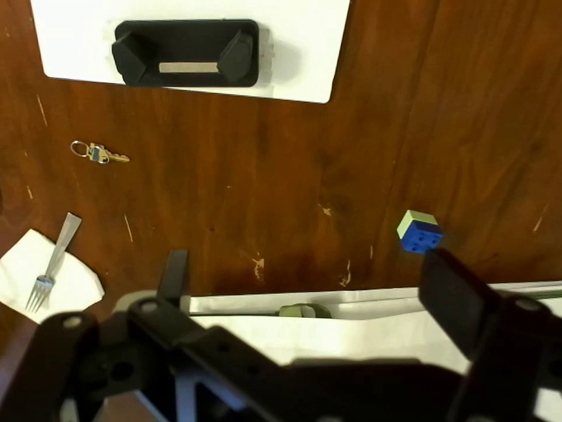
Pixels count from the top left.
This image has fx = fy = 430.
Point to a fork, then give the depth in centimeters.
(54,264), 62.5 cm
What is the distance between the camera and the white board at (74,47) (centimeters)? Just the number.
43.7
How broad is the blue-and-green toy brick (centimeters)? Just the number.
5.2
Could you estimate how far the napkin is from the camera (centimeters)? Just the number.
64.6
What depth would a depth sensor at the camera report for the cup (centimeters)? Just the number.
cup not found
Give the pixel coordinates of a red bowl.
not in this picture
